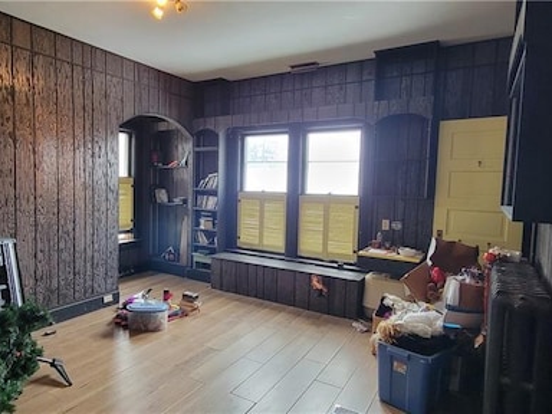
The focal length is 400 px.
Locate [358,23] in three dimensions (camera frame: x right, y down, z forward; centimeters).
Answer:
(66, -150, 339)

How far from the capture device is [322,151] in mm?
4667

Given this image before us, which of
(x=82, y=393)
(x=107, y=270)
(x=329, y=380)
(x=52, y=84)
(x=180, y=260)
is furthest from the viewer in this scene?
(x=180, y=260)

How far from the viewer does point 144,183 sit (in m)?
5.65

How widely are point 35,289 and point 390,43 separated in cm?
395

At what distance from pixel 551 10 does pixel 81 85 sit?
3543 millimetres

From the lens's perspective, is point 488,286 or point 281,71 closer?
point 488,286

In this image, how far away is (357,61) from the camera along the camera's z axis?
441 centimetres

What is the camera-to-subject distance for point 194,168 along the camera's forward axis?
531cm

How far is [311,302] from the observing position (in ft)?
13.9

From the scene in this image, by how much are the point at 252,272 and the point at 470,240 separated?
2192 millimetres

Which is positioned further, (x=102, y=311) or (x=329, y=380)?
(x=102, y=311)

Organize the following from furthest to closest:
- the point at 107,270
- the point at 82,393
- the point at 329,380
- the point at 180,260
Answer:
the point at 180,260
the point at 107,270
the point at 329,380
the point at 82,393

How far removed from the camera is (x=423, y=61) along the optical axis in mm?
4065

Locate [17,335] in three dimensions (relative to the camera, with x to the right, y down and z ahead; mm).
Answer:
(-1493, 744, 2145)

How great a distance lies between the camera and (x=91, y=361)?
278 cm

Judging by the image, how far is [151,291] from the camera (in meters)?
4.67

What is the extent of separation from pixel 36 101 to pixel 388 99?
11.0ft

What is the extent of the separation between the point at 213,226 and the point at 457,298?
328 cm

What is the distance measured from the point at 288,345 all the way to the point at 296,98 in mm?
2830

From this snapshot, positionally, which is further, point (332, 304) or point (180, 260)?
point (180, 260)

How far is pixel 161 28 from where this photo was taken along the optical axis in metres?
3.30

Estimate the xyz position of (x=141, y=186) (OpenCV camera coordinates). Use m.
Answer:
(-1.98, -0.30, 5.65)
